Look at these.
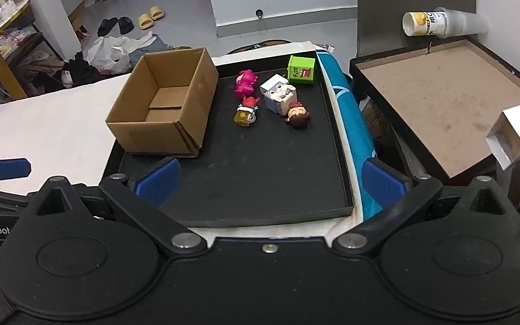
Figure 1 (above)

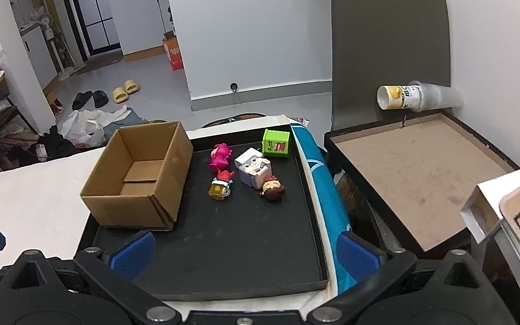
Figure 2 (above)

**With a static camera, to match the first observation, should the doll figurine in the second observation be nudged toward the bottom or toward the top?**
Toward the top.

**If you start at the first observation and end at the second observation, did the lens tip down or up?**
Up.

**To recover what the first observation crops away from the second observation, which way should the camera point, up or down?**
Up.

